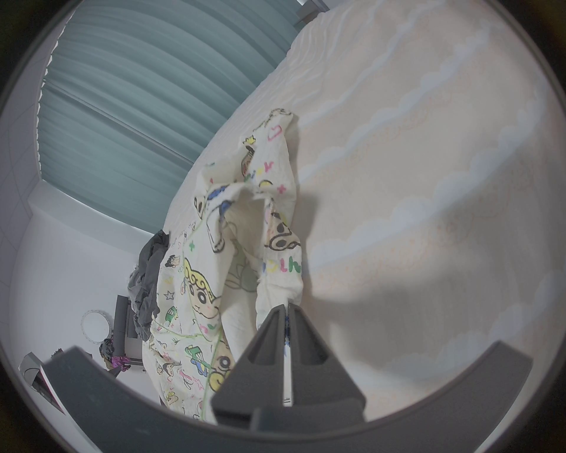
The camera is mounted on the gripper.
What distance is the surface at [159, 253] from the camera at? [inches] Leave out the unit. 16.4
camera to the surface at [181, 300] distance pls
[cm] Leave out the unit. 25.8
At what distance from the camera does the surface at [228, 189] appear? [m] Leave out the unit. 0.084
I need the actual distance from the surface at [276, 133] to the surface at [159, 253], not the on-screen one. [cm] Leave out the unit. 51.9
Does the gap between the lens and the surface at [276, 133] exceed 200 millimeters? Nope.
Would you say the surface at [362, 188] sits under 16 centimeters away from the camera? Yep.
